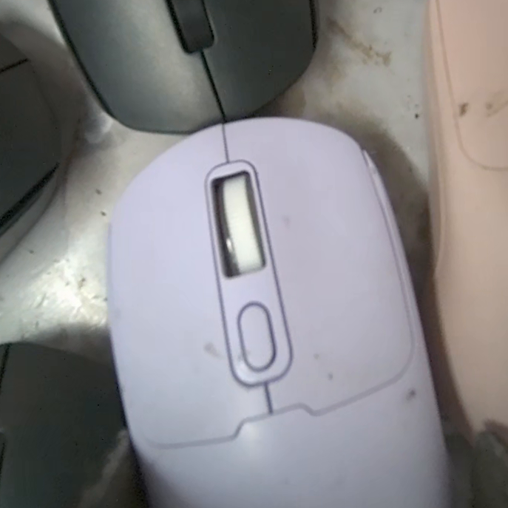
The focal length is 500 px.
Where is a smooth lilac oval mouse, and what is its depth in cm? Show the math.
Location: (264, 319)
Edges: (125, 416), (426, 356)
Size in pixels = √((426 - 125)² + (416 - 356)²) = 307 px
Physical size ≈ 5.4 cm
Distance = focal length · physical size / size in pixels = 500 · 5.4 / 307 = 8.8 cm
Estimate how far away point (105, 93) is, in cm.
10.7
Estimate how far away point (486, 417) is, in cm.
9.3
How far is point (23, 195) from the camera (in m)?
0.106
